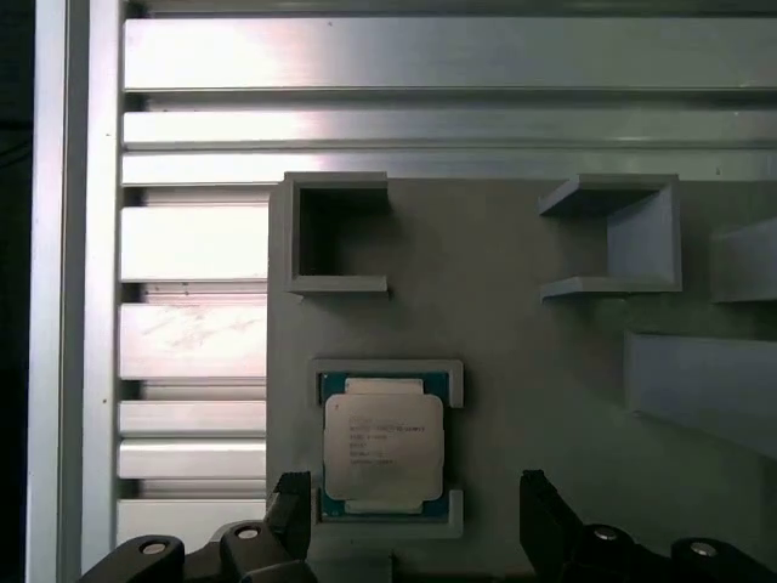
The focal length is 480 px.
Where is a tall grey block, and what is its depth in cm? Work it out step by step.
Position in the image: (637, 205)
Endpoints: (607, 175), (611, 294)
Size in the image = √((611 − 607)² + (294 − 175)²) = 119 px
Actual size ≈ 3.8 cm
Distance from the camera = focal length × actual size / size in the image = 480 × 3.8 / 119 = 15.3 cm
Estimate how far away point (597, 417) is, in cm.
18.9
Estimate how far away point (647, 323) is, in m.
0.19
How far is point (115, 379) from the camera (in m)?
0.20
